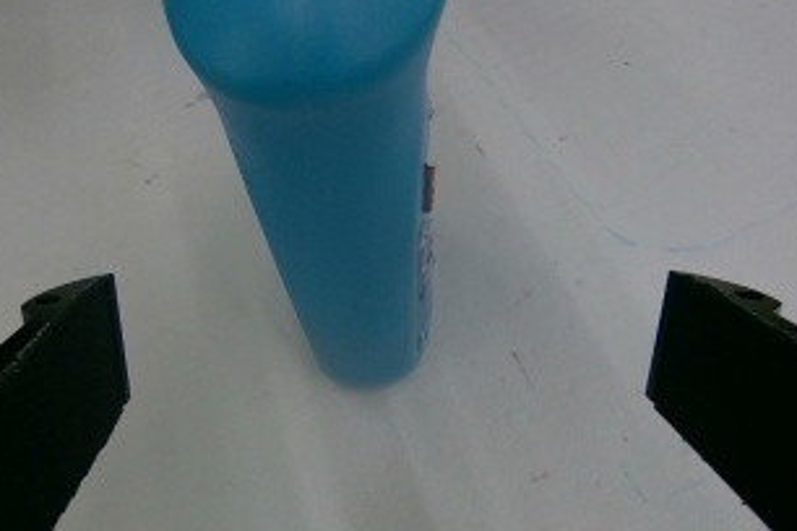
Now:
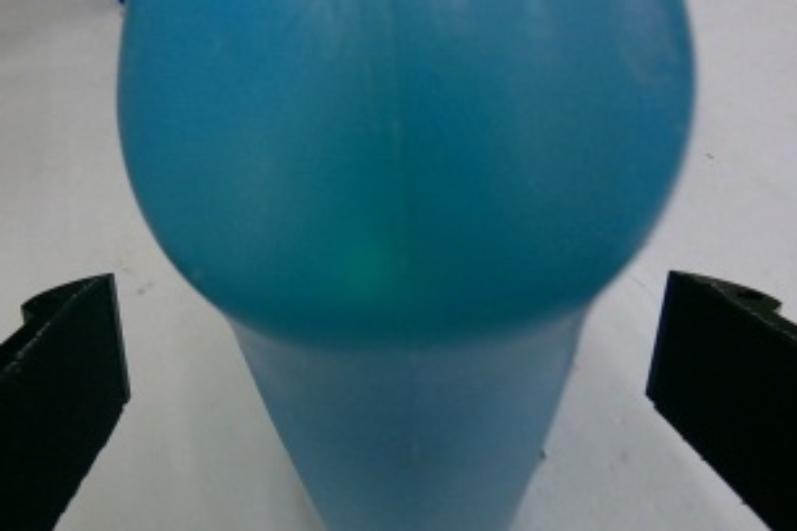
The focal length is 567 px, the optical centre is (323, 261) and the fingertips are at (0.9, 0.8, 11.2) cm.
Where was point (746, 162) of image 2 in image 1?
[656, 69]
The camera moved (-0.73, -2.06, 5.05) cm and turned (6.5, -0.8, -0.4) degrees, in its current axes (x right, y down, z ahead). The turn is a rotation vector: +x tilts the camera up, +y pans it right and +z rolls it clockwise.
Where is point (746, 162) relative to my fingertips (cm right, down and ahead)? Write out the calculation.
Same point in image 1: (656, 69)
Lens distortion: small
Without the rotation = (656, 69) rotated by (-6.5, 0.8, 0.4) degrees = (657, 139)
Shift in x = 657 - 746 = -89 px
Pixels from centre = 657 - 323 = 334 px
Depth = (focal length * move right - pixels from centre * move ahead) / shift = (567 * (-0.73) - 334 * 5.05) / (-89) = (-413.91 - 1686.7) / (-89) = -2100.61 / (-89) = 23.6 cm
Right of the camera ≈ 17.8 cm
Down from the camera ≈ -4.2 cm
From the fingertips = (right, down, depth) - fingertips = (17.8, -4.2, 23.6) - (0.9, 0.8, 11.2) = (16.9, -5.0, 12.4) cm
If I closed now, would that point be between the fingertips? no
